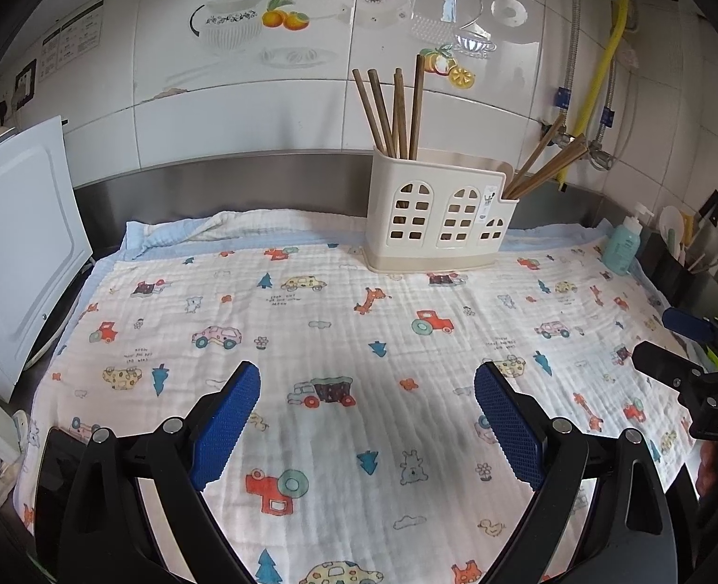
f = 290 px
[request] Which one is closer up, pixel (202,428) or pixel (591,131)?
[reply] Pixel (202,428).
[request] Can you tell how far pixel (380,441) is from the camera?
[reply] 19.4 cm.
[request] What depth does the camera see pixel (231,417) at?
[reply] 8.6 cm.
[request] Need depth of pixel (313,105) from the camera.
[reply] 34.2 cm.
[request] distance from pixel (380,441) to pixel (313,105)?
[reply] 40.8 cm.
